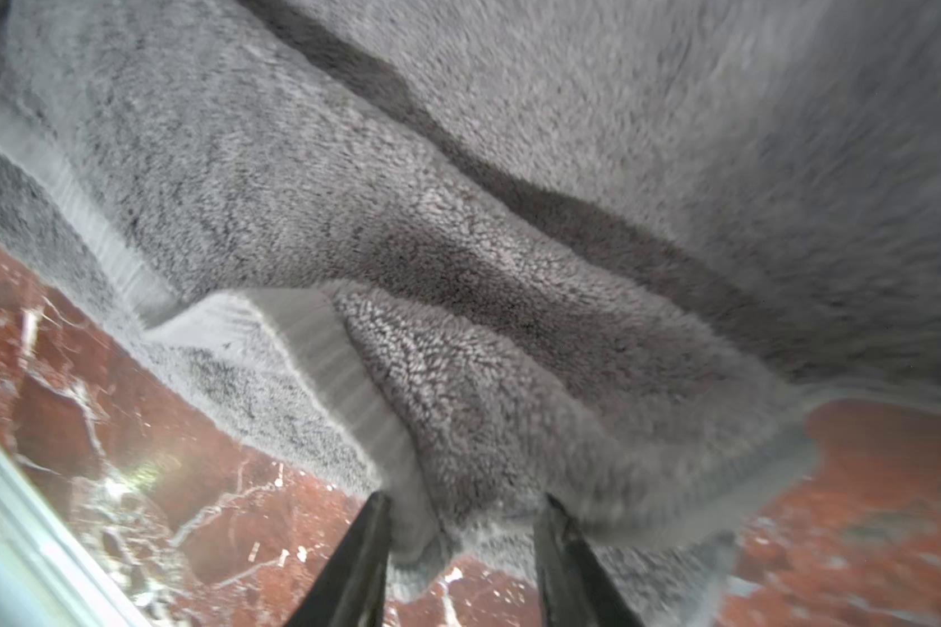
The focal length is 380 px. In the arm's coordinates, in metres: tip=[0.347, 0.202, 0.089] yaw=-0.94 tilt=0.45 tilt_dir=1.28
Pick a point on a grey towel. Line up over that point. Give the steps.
Grey towel: pixel (506, 224)
Where the gripper would land: (501, 395)
Error right in the image ≈ 0.008 m
Error up in the image ≈ 0.067 m
Image right, in the arm's axes = (cos(yaw), sin(yaw)) = (cos(-0.94), sin(-0.94)) = (0.590, -0.808)
Image up, in the arm's axes = (-sin(yaw), cos(yaw)) = (0.808, 0.590)
Move = error right · image right + error up · image up = 0.008 · (0.590, -0.808) + 0.067 · (0.808, 0.590) = (0.059, 0.033) m
New position = tip + move = (0.347, 0.202) + (0.059, 0.033) = (0.406, 0.235) m
Distance to move = √(0.059² + 0.033²) = 0.068 m
Lined up before the move (within 0.02 m)? 0.068 ≥ 0.02, so no
